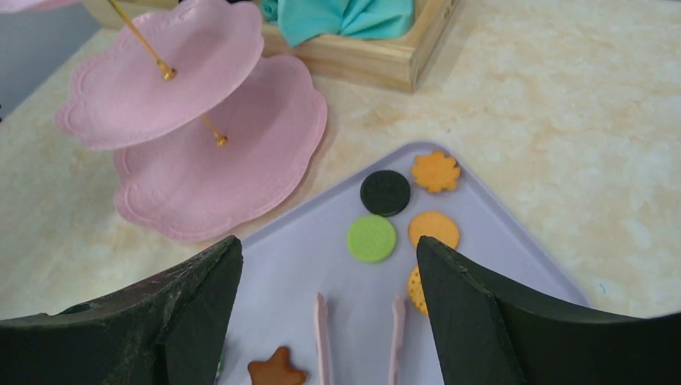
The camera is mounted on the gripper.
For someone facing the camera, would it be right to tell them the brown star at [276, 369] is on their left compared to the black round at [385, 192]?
no
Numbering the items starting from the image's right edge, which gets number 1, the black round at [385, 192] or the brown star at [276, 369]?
the black round
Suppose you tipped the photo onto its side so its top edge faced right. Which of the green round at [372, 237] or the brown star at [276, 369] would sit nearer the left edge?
the brown star
